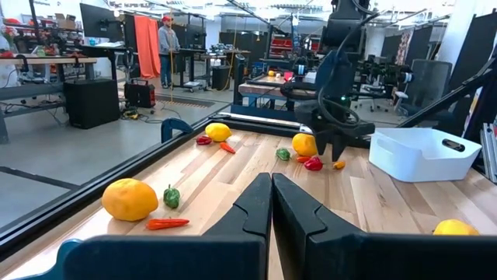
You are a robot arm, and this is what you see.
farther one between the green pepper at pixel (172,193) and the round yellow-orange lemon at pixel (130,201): the green pepper
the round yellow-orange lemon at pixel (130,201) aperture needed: 66 millimeters
